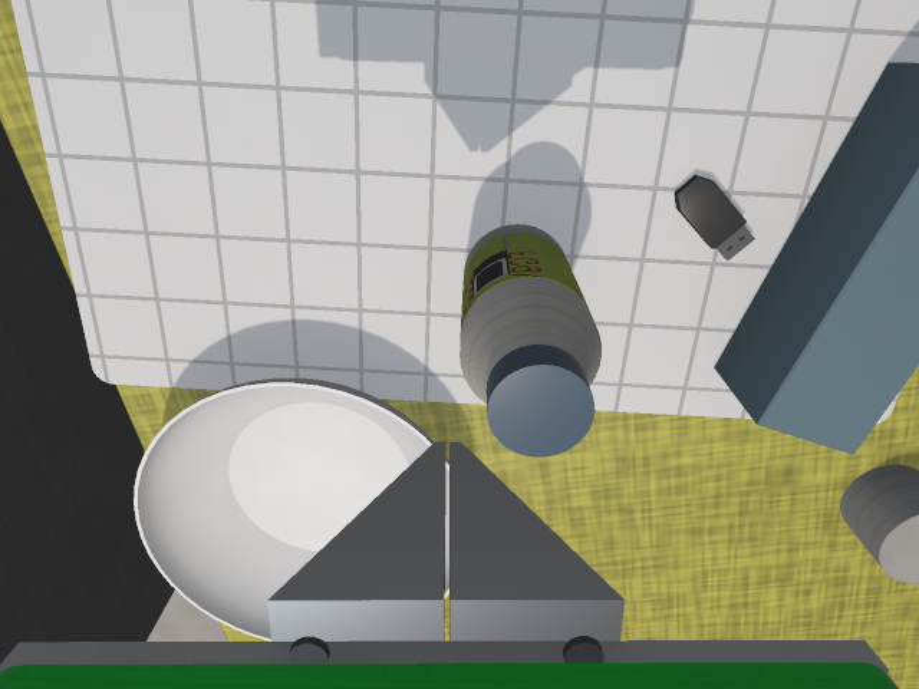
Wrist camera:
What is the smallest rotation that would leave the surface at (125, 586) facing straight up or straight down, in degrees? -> 90
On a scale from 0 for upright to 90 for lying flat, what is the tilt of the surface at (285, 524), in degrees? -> 90
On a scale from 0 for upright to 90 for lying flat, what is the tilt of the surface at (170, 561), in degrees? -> 18
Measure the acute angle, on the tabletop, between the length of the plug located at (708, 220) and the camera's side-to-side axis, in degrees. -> 45
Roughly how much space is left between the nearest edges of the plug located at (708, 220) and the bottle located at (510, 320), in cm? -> 5
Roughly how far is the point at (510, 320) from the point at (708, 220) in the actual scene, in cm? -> 12
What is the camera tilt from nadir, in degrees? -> 25
